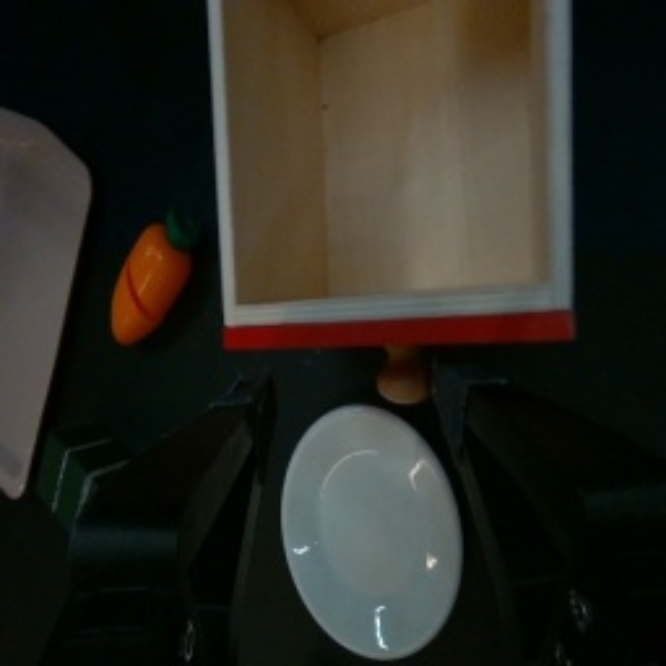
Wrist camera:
Judging by the image, how wide do you think the orange carrot-shaped toy located at (154,279) is? No need to be exact. -> 4 centimetres
Estimate the camera's range to the orange carrot-shaped toy located at (154,279). No need to be exact. -> 24 centimetres
Please tell me the depth of the white round plate located at (378,524) as seen from the camera. No need to be exact. -> 20 centimetres
